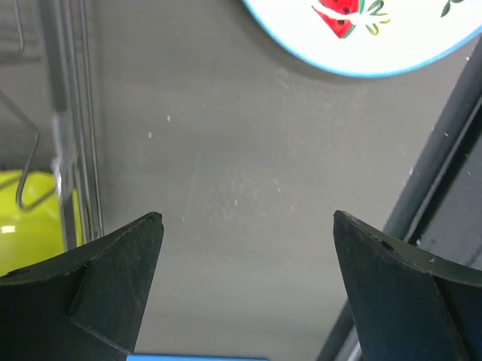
The lateral offset of the yellow-green bowl at (31, 235) from the gripper fingertips is 152 millimeters to the left.
The plate at (350, 37) is located 149 millimeters from the end effector's fingertips.
Only counting the approach direction, the yellow-green bowl at (31, 235) is forward of the fingertip plane by 20 millimeters.
